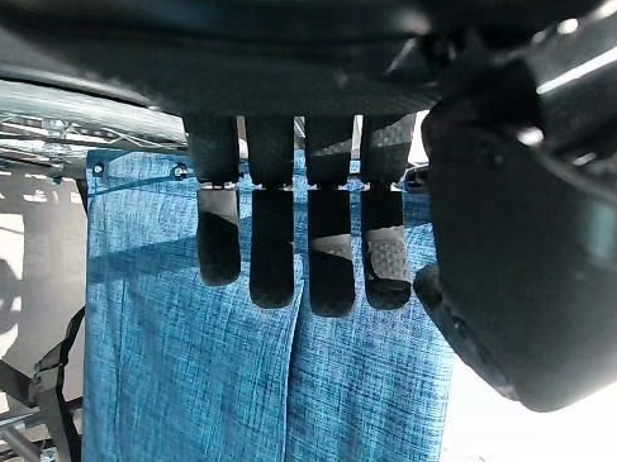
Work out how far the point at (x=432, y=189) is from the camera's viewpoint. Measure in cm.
7.0 cm

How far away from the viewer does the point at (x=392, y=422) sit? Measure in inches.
9.9 in

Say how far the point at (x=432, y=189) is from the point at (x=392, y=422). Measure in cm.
22.9 cm

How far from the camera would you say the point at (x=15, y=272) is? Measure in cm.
72.4 cm

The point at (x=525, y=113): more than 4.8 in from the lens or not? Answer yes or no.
No

